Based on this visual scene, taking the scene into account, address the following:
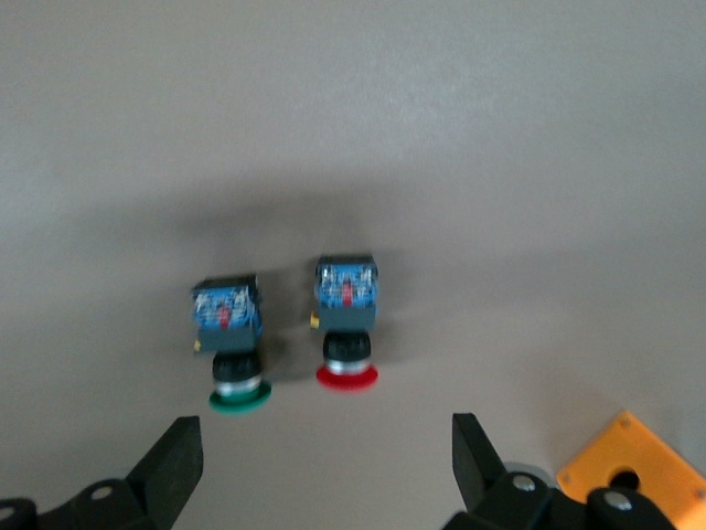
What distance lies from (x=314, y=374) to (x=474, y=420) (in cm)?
15.8

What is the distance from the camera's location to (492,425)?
29.5 centimetres

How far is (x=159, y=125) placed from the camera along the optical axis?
23.9 centimetres

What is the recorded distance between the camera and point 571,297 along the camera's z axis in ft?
0.892

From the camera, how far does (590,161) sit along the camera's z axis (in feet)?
0.820

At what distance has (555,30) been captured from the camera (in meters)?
0.231

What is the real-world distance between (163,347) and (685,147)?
34.1 centimetres

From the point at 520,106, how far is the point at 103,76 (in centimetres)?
23.2

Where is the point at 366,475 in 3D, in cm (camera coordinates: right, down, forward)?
(0.8, 14.9, 30.3)

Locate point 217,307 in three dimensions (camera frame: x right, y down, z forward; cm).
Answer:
(-7.8, 2.3, 24.0)

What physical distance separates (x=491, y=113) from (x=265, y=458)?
0.879 ft

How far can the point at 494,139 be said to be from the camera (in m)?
0.245

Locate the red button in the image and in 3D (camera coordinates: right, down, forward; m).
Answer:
(348, 318), at (-0.004, 0.029, 0.244)

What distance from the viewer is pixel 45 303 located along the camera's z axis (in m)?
0.264

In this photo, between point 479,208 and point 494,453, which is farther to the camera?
point 479,208

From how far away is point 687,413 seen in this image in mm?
296

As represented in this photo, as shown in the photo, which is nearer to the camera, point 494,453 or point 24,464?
point 494,453
